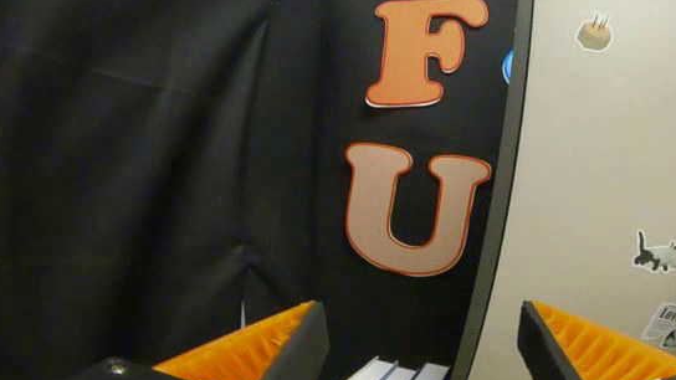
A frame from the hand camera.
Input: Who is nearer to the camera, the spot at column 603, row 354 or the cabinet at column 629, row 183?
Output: the spot at column 603, row 354
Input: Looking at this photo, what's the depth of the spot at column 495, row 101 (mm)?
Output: 766 millimetres
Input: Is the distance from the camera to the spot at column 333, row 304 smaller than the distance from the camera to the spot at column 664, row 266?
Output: no
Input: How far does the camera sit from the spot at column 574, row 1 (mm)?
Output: 310 millimetres
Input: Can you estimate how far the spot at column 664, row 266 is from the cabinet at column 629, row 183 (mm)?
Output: 102 millimetres
